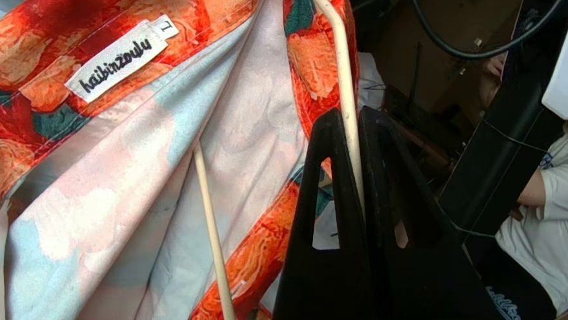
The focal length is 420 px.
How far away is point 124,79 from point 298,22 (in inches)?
3.20

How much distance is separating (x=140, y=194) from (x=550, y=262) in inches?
55.95

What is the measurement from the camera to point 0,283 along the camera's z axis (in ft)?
0.688

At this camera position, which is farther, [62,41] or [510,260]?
[510,260]

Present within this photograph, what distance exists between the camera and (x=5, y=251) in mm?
214

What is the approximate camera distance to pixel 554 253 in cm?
123.6

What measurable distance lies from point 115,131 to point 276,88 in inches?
3.02

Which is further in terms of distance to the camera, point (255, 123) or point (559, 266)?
point (559, 266)

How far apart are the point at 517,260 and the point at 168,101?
1428mm

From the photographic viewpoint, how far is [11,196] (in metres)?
0.217

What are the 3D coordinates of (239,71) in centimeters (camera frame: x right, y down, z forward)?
(-2.0, -4.1, 19.3)

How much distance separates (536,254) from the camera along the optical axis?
1.274m

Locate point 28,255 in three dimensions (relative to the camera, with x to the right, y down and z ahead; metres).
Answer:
(-0.123, 0.046, 0.212)

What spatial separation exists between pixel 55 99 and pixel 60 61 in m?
0.019

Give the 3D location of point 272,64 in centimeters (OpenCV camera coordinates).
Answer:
(-0.5, -4.4, 19.0)

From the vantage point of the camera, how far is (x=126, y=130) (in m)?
0.194

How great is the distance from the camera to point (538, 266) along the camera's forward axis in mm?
1287

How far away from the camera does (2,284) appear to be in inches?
8.34

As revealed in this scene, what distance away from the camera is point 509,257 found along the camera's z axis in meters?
1.324
